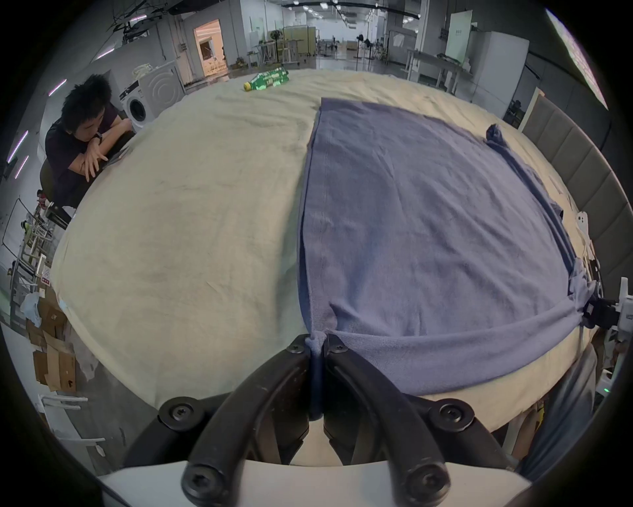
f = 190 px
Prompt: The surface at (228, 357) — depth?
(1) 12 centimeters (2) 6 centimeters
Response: 1

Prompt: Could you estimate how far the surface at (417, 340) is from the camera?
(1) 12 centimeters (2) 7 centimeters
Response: 1

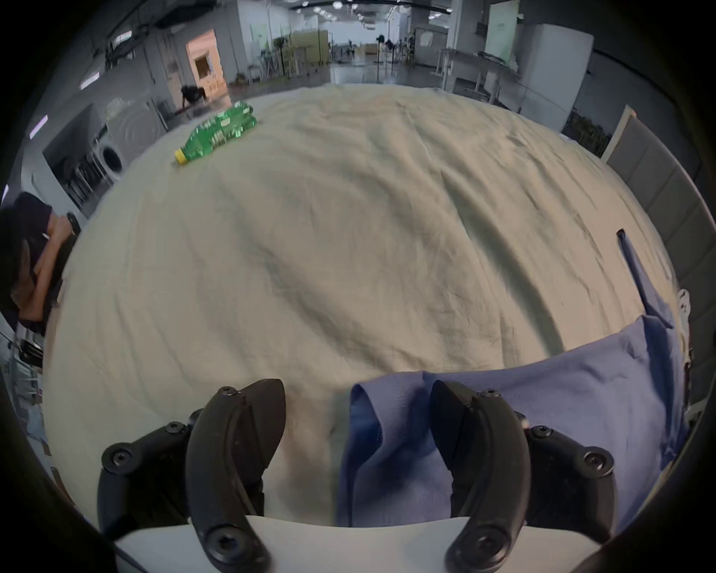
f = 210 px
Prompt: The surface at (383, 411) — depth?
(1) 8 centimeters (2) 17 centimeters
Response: 1

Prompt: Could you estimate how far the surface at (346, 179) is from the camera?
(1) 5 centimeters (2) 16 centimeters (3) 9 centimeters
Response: 2

